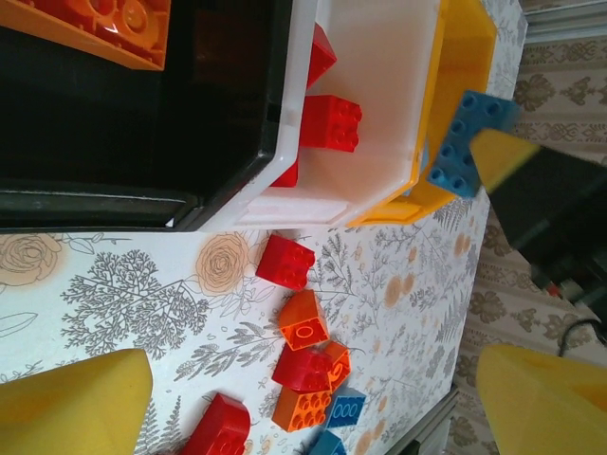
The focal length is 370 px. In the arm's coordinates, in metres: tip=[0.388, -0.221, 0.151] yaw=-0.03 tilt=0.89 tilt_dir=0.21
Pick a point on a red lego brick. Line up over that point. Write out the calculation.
Red lego brick: at (329, 118)
Where the gripper would land: (98, 256)
Gap right in the picture ~ 0.124 m
Gap up in the picture ~ 0.063 m
Picture right, in the arm's axes = (cos(yaw), sin(yaw)) = (cos(-0.03), sin(-0.03)) = (1.000, -0.030)
Picture up, in the arm's axes = (-sin(yaw), cos(yaw)) = (0.030, 1.000)
Move = gap right * picture right + gap up * picture up = 0.124 * (1.000, -0.030) + 0.063 * (0.030, 1.000) = (0.126, 0.059) m
Goal = tip + move = (0.388, -0.221) + (0.126, 0.059) = (0.514, -0.162) m
Length of the move = sqrt(0.126**2 + 0.059**2) = 0.139 m
Already lined up (within 0.02 m)? 0.139 >= 0.02, so no
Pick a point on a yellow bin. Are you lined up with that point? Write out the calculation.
Yellow bin: at (467, 32)
Where the gripper would land: (98, 256)
Gap right in the picture ~ 0.270 m
Gap up in the picture ~ 0.129 m
Picture right, in the arm's axes = (cos(yaw), sin(yaw)) = (cos(-0.03), sin(-0.03)) = (1.000, -0.030)
Picture up, in the arm's axes = (-sin(yaw), cos(yaw)) = (0.030, 1.000)
Move = gap right * picture right + gap up * picture up = 0.270 * (1.000, -0.030) + 0.129 * (0.030, 1.000) = (0.274, 0.121) m
Goal = tip + move = (0.388, -0.221) + (0.274, 0.121) = (0.662, -0.100) m
Length of the move = sqrt(0.274**2 + 0.121**2) = 0.300 m
Lined up (within 0.02 m)? 0.300 >= 0.02, so no
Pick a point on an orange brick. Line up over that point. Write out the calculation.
Orange brick: at (298, 411)
Where the gripper would land: (98, 256)
Gap right in the picture ~ 0.122 m
Gap up in the picture ~ -0.167 m
Picture right, in the arm's axes = (cos(yaw), sin(yaw)) = (cos(-0.03), sin(-0.03)) = (1.000, -0.030)
Picture up, in the arm's axes = (-sin(yaw), cos(yaw)) = (0.030, 1.000)
Move = gap right * picture right + gap up * picture up = 0.122 * (1.000, -0.030) + (-0.167) * (0.030, 1.000) = (0.117, -0.171) m
Goal = tip + move = (0.388, -0.221) + (0.117, -0.171) = (0.505, -0.392) m
Length of the move = sqrt(0.117**2 + (-0.171)**2) = 0.207 m
Already lined up (within 0.02 m)? 0.207 >= 0.02, so no
